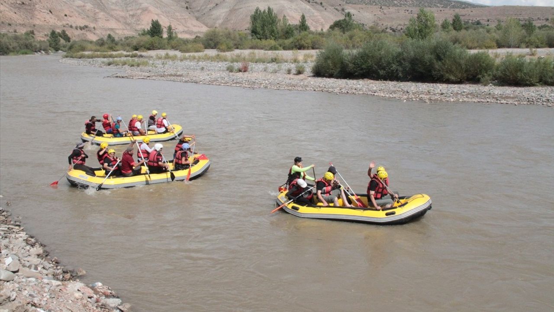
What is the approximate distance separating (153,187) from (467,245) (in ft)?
21.4

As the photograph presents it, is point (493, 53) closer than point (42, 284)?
No

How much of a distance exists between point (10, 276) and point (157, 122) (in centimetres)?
1065

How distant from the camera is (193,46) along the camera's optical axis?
55562 mm

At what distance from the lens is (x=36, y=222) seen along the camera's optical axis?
905 centimetres

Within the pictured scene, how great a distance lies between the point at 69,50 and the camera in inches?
2554

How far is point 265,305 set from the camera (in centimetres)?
643

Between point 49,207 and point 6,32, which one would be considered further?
point 6,32

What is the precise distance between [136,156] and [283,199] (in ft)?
19.9

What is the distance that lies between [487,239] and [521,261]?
2.63 feet

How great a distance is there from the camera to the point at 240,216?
9.40m

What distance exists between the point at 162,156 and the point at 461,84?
17.7 meters

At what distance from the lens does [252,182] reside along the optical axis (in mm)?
11367

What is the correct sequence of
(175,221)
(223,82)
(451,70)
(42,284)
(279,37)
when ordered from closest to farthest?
(42,284) < (175,221) < (451,70) < (223,82) < (279,37)

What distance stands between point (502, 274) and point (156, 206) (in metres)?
6.33

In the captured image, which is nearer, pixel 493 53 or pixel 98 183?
pixel 98 183

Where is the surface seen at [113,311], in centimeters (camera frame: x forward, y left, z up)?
(582, 190, -180)

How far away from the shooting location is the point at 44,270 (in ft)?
21.8

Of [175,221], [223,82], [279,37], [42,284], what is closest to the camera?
[42,284]

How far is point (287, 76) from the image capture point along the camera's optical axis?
30312mm

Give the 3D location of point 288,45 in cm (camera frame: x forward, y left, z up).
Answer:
(5122, -117, 1127)

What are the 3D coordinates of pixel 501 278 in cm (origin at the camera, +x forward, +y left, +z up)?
(712, -320, -174)

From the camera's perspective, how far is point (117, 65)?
4191 centimetres
